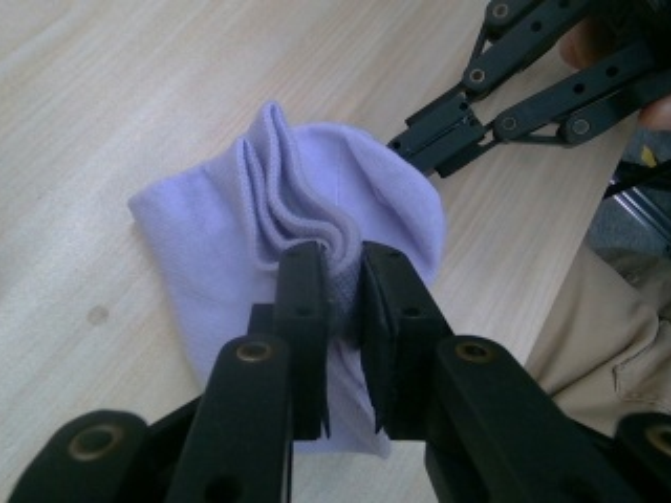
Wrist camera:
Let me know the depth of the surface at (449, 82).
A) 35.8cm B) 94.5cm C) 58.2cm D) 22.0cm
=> D
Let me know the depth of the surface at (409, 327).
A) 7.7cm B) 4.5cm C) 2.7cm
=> A
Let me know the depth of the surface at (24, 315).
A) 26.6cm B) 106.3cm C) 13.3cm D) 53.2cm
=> C
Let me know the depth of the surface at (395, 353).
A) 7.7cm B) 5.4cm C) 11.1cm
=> A
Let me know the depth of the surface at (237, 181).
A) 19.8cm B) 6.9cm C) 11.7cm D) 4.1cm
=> C
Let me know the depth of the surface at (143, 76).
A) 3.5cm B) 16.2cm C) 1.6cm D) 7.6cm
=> B
